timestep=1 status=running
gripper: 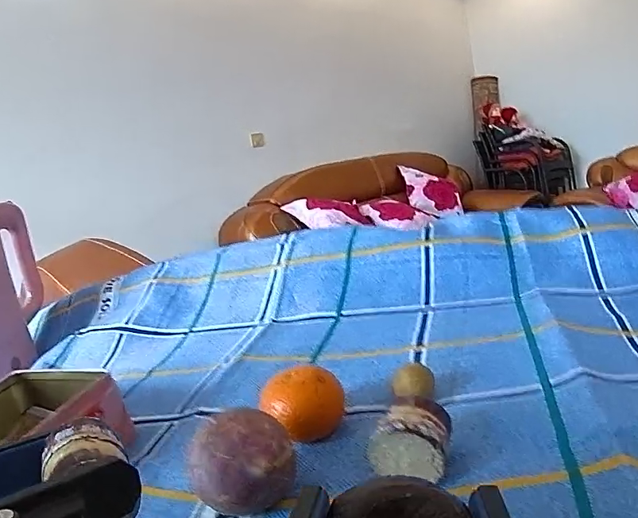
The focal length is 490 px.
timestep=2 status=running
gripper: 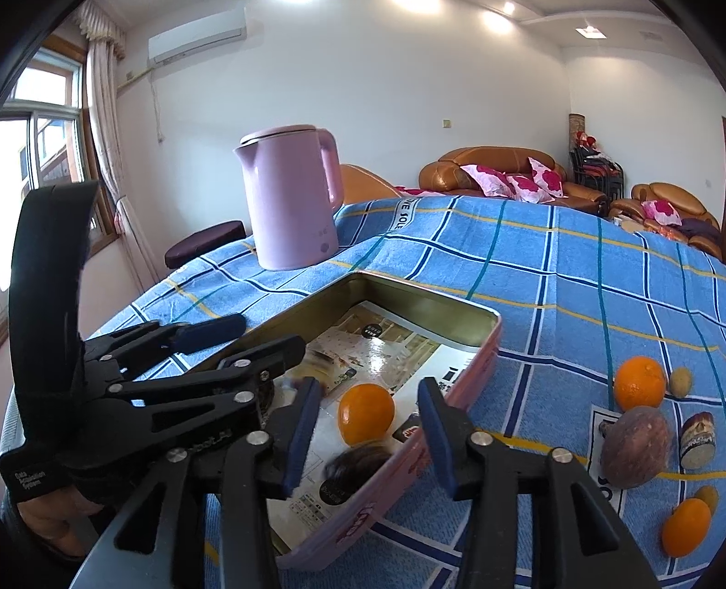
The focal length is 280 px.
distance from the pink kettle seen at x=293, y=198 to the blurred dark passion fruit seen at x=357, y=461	0.34 m
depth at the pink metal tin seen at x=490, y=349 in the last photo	0.16 m
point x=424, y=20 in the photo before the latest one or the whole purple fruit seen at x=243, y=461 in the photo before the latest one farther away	Point x=424, y=20 in the photo before the latest one
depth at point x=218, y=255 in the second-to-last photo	0.55 m
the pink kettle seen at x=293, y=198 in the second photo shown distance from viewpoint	0.37 m
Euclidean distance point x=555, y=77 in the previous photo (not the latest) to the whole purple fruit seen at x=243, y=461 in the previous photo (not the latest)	4.48 m
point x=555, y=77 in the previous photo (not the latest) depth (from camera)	3.76 m
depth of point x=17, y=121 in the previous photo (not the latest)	2.03 m
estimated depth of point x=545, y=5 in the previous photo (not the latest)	3.67 m
